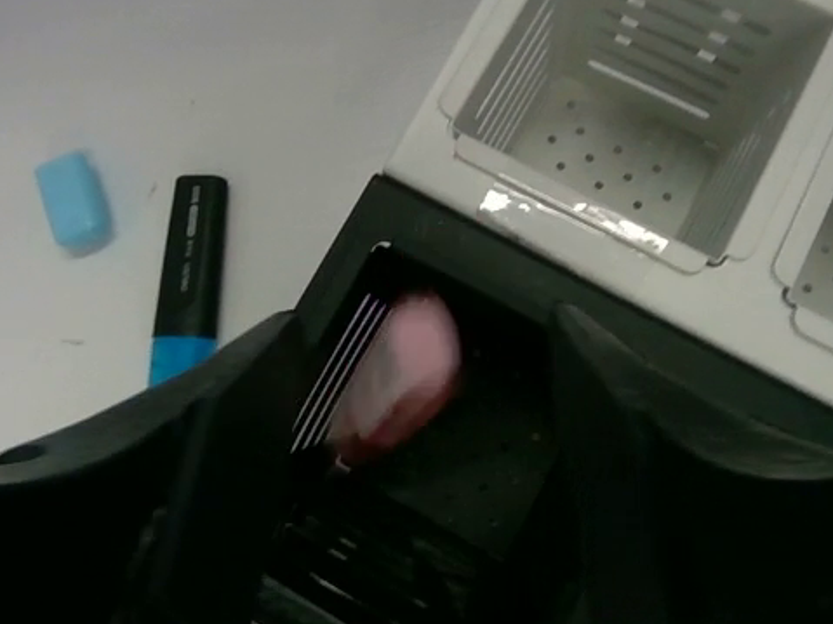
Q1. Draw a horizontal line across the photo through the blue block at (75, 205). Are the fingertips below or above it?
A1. In the photo, the fingertips are below the blue block at (75, 205).

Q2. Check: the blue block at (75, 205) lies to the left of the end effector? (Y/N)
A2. Y

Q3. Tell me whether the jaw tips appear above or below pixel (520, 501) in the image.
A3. In the image, the jaw tips are above pixel (520, 501).

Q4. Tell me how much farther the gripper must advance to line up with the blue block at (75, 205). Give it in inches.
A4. 4.8 inches ahead.

